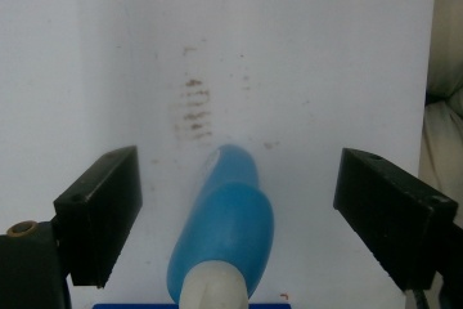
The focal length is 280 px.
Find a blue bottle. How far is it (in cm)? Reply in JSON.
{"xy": [221, 252], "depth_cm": 14.2}
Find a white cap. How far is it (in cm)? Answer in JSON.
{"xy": [214, 290], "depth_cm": 12.4}
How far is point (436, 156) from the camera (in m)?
0.41
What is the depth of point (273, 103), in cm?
29.1
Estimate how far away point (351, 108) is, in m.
0.29
